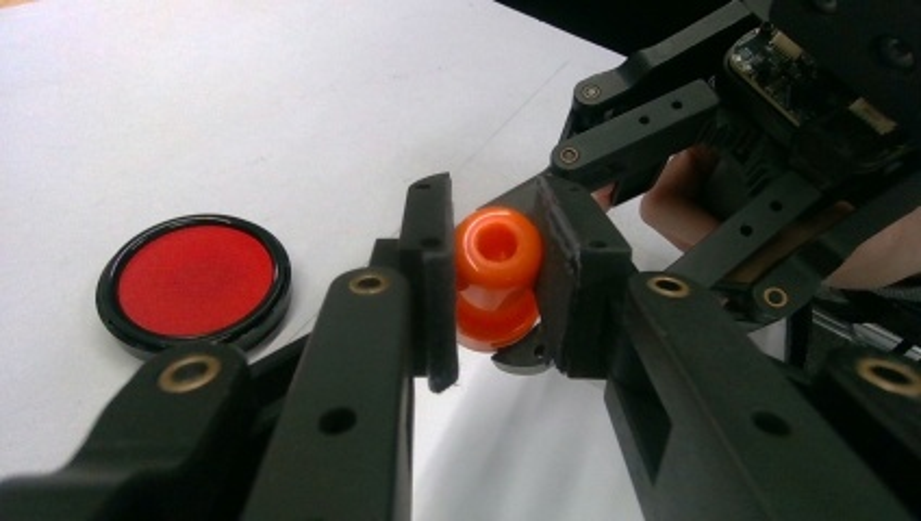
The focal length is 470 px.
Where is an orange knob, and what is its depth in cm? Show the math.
Location: (496, 237)
Opposite edges: (497, 207), (501, 346)
Size in the image = √((501 - 497)² + (346 - 207)²) = 139 px
Physical size ≈ 3.1 cm
Depth = focal length · physical size / size in the image = 470 · 3.1 / 139 = 10.5 cm
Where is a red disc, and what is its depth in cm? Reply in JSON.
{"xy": [196, 276], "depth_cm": 18.6}
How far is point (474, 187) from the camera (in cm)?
27.5
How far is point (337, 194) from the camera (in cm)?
24.9
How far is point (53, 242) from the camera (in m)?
0.20
